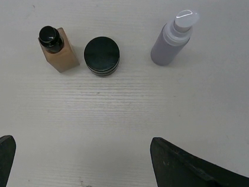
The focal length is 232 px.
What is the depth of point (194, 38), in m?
0.307
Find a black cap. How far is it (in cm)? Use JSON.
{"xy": [49, 37], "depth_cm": 22.9}
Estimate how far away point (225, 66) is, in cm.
30.2
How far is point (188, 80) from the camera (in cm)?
30.6
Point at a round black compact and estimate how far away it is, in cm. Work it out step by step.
Location: (103, 55)
Endpoints: (84, 56), (119, 56)
Size in the image = 119 - 84 = 35 px
Real size ~ 4.4 cm
Depth = focal length * real size / size in the image = 232 * 4.4 / 35 = 29.2 cm
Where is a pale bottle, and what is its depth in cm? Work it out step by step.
Location: (173, 39)
Endpoints: (161, 30), (186, 43)
Size in the image = sqrt((186 - 161)**2 + (43 - 30)**2) = 28 px
Real size ~ 2.9 cm
Depth = focal length * real size / size in the image = 232 * 2.9 / 28 = 24.0 cm
